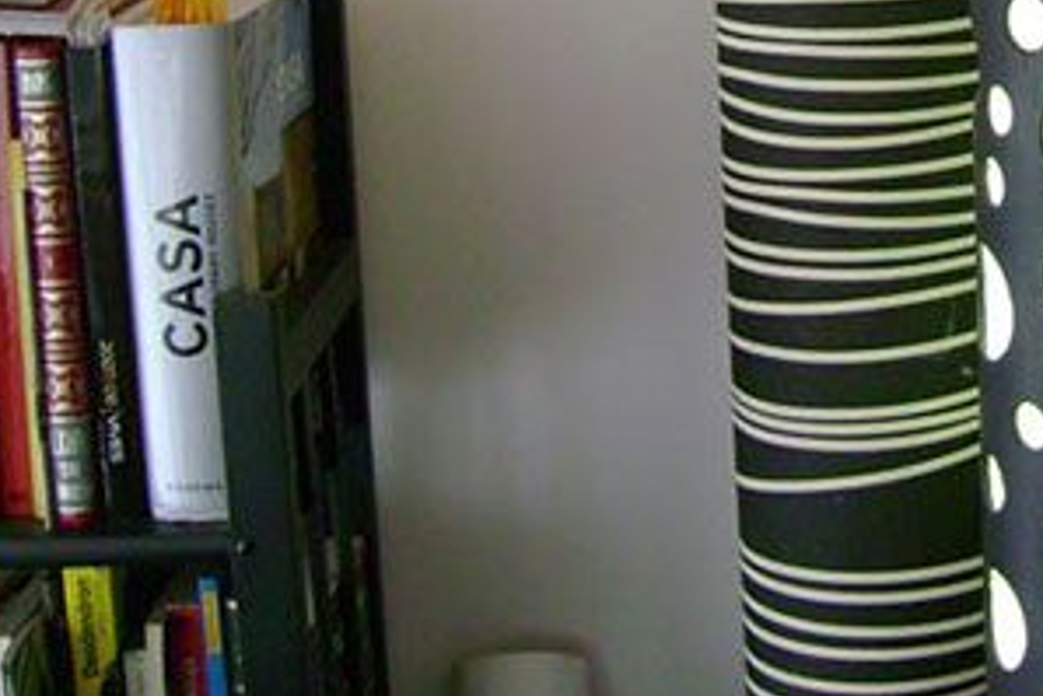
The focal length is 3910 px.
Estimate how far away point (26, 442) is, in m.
2.00
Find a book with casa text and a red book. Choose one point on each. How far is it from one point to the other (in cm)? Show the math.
Book with casa text: pixel (204, 215), depth ~ 197.0 cm
Red book: pixel (57, 281), depth ~ 197.7 cm
Offset in the image plane ~ 8.3 cm
Depth offset = 197.7 - 197.0 = 0.7 cm
Distance = sqrt(offset in the image plane**2 + depth offset**2) = sqrt(8.3**2 + 0.7**2) = 8.3 cm
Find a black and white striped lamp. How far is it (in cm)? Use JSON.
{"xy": [848, 15], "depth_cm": 196.7}
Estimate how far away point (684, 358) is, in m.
2.24
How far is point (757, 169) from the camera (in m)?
2.00
